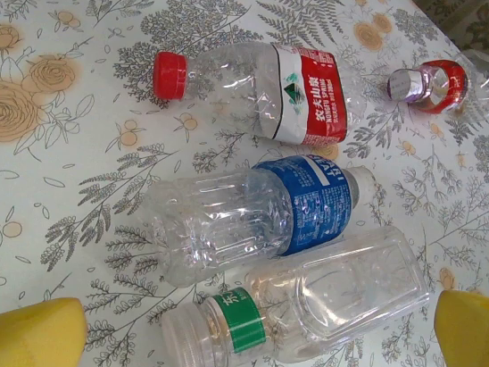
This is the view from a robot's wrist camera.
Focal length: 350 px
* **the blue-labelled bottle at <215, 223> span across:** 2.1 in.
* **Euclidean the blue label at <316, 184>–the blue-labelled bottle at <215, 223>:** 2.7 in.
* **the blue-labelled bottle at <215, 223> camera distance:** 7.1 in.
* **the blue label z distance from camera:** 8.3 in.
